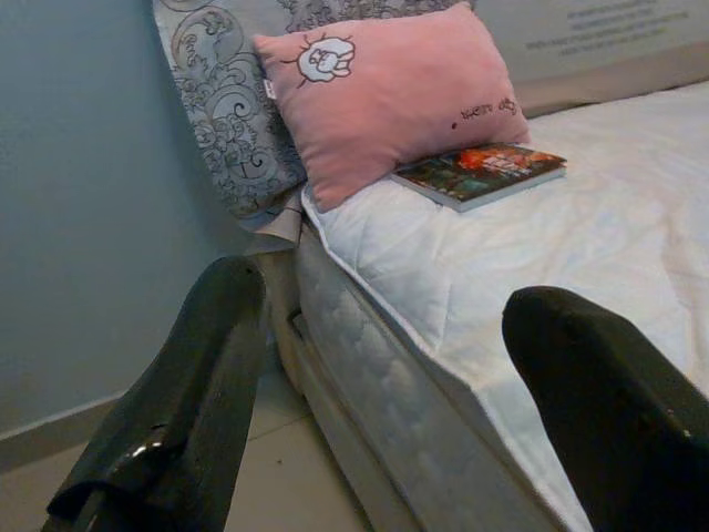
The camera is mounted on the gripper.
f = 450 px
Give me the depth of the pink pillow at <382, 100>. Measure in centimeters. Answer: Approximately 61.1 cm.
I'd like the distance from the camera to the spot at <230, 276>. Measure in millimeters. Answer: It's roughly 91 mm from the lens.
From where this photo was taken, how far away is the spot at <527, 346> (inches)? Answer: Maybe 3.7 in.
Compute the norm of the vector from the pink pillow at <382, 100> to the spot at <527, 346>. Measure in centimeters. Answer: Best guess: 56.9 cm.
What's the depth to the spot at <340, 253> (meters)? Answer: Estimated at 0.586 m.
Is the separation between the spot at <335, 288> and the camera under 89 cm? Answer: yes
